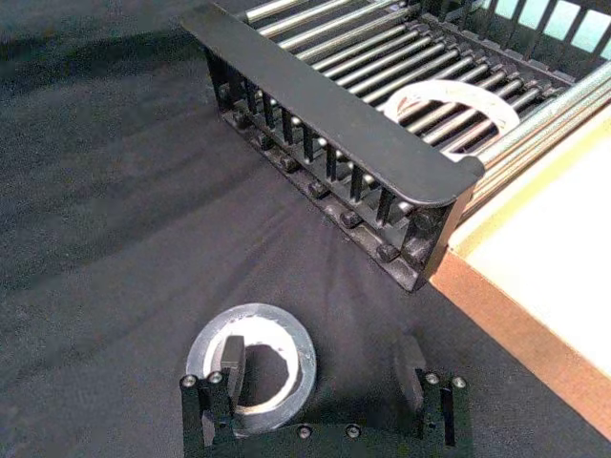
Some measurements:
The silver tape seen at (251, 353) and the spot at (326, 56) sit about 28 centimeters from each other.
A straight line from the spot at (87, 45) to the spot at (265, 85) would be 34 centimeters long.
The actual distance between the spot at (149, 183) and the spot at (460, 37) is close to 30 centimeters.
